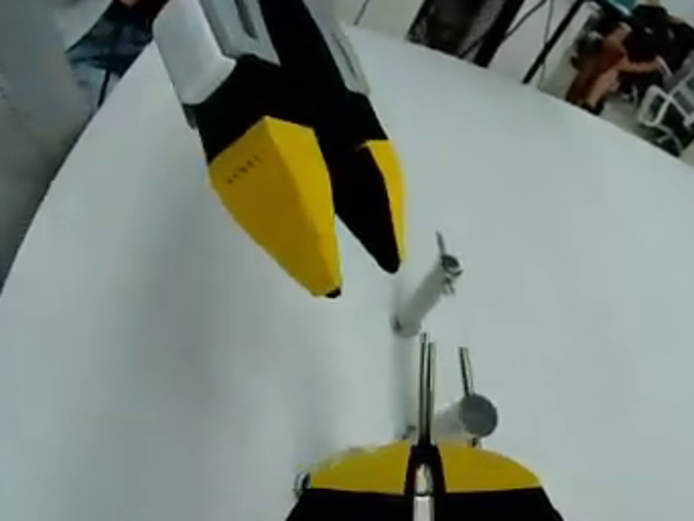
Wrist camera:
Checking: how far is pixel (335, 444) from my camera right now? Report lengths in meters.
Roughly 0.198 m from the viewpoint.

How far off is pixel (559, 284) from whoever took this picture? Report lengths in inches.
12.3 in from the camera.

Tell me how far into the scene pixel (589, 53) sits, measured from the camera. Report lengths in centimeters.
It's 175.6 cm away.

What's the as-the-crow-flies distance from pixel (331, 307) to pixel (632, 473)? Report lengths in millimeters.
It comes to 237 mm.

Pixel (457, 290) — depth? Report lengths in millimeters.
279 mm or so.

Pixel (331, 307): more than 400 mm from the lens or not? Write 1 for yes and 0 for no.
0

